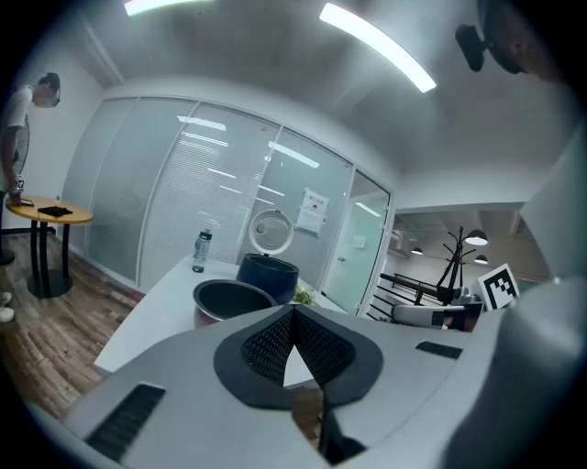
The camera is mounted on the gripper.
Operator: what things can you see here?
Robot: a bottle, two dark round containers, a round mirror-like ring, a white table, a small round wooden table, glass partitions, ceiling lights, a black and white marker and a couple of people.
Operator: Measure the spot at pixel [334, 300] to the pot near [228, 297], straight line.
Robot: 261 cm
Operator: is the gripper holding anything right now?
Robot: nothing that i can see
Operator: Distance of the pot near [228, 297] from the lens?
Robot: 42 cm
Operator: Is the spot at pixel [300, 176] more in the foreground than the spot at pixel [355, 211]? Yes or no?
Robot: yes
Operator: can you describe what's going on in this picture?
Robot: it's a wide fisheye view from a gripper in an office-like room, looking toward a white table with a couple of dark round containers and a bottle on it. behind the table are glass partition walls with blinds, and someone in a cap stands by a small round wooden table on the left. part of another person's head shows at the top right.
